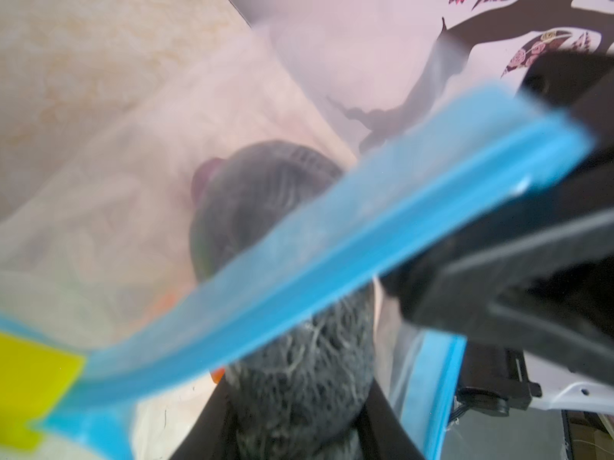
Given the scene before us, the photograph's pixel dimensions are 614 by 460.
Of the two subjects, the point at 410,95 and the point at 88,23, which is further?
the point at 410,95

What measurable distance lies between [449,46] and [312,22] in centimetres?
24.8

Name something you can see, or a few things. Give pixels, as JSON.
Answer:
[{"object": "light-blue zipper", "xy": [319, 246]}]

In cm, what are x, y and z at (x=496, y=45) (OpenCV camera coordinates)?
(28.4, -26.1, 39.4)

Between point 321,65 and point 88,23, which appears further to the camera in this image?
point 321,65

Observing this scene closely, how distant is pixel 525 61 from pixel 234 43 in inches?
18.07

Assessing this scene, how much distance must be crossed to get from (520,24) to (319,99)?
0.334 metres

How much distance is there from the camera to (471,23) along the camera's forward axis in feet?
1.282

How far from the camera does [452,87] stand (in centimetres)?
44.9

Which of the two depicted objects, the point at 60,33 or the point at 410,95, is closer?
the point at 60,33

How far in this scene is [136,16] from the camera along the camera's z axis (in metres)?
0.336

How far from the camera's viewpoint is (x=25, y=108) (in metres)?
0.231

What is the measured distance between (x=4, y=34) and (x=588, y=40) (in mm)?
695

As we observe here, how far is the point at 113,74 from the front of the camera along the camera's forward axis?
29.2 cm

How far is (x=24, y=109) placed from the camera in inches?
9.09

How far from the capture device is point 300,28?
0.497 meters

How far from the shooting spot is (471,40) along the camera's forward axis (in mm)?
402

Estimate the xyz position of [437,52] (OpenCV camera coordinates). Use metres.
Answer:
(0.215, -0.276, 0.428)
